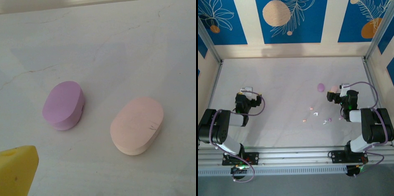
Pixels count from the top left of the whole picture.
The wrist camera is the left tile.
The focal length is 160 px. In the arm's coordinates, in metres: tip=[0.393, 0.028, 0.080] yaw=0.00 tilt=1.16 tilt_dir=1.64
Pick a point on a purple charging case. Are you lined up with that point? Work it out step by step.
Purple charging case: pixel (63, 105)
Spot straight below the gripper: (129, 181)
Gap right in the picture ≈ -0.070 m
Gap up in the picture ≈ 0.075 m
Picture right, in the arm's axes = (cos(yaw), sin(yaw)) = (cos(0.00), sin(0.00)) = (1.000, 0.000)
Picture up, in the arm's axes = (-sin(yaw), cos(yaw)) = (0.000, 1.000)
Move = gap right × picture right + gap up × picture up = -0.070 × (1.000, 0.000) + 0.075 × (0.000, 1.000) = (-0.070, 0.075) m
New position = tip + move = (0.393, 0.028) + (-0.070, 0.075) = (0.323, 0.103) m
Length of the move = √((-0.070)² + 0.075²) = 0.103 m
Lined up (within 0.02 m)? 0.103 ≥ 0.02, so no
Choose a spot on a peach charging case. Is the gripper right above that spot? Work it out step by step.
Peach charging case: pixel (137, 125)
Spot straight below the gripper: (129, 181)
Gap right in the picture ≈ 0.012 m
Gap up in the picture ≈ 0.042 m
Picture right, in the arm's axes = (cos(yaw), sin(yaw)) = (cos(0.00), sin(0.00)) = (1.000, 0.000)
Picture up, in the arm's axes = (-sin(yaw), cos(yaw)) = (0.000, 1.000)
Move = gap right × picture right + gap up × picture up = 0.012 × (1.000, 0.000) + 0.042 × (0.000, 1.000) = (0.012, 0.042) m
New position = tip + move = (0.393, 0.028) + (0.012, 0.042) = (0.405, 0.070) m
Length of the move = √(0.012² + 0.042²) = 0.044 m
Lined up (within 0.02 m)? 0.044 ≥ 0.02, so no
